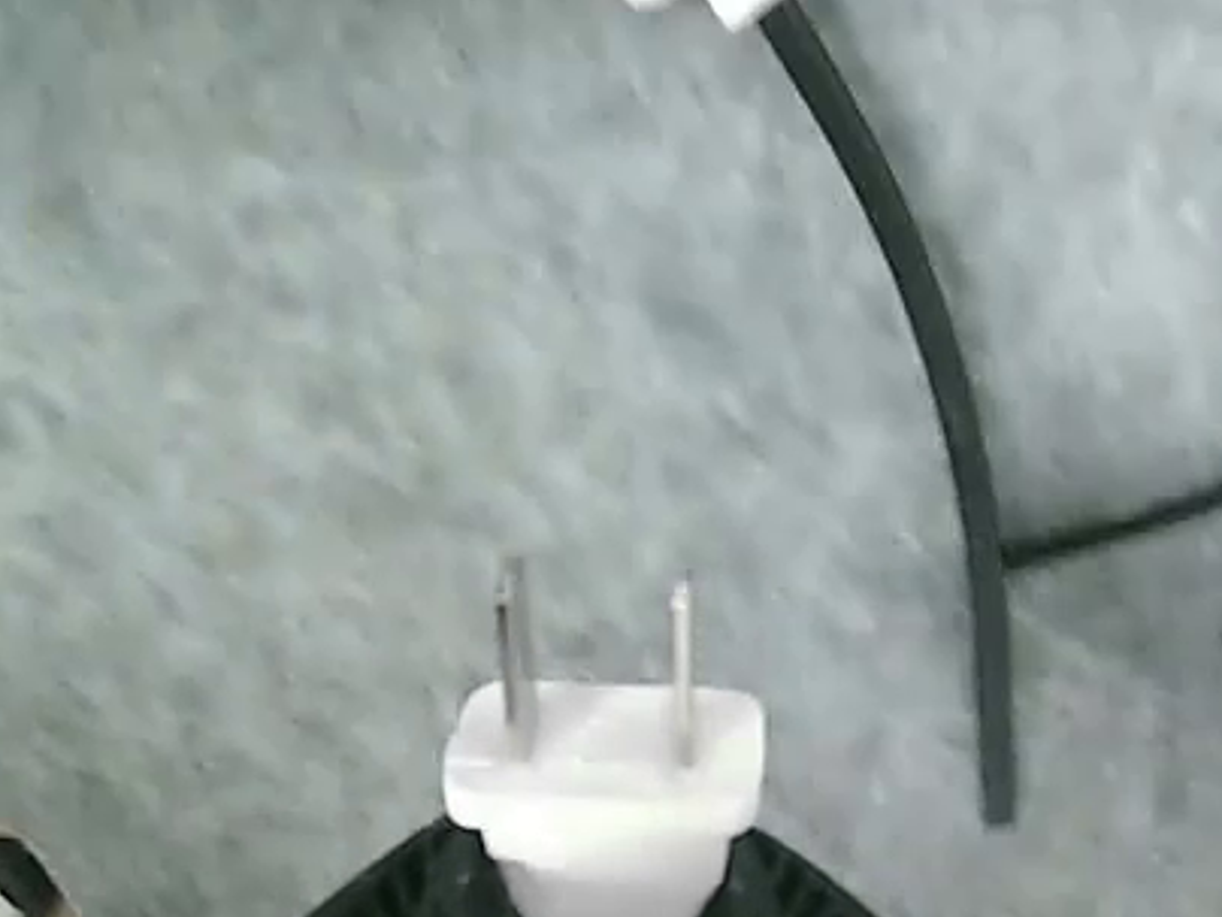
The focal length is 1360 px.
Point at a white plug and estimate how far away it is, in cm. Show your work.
Pixel: (603, 779)
Edge pixels: (446, 770), (725, 861)
Apparent span = sqrt((725 - 446)**2 + (861 - 770)**2) = 293 px
Physical span ~ 2.4 cm
Distance = focal length * physical span / apparent span = 1360 * 2.4 / 293 = 11.1 cm
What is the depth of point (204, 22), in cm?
17.7
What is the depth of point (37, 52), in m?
0.179
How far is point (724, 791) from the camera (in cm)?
10.9
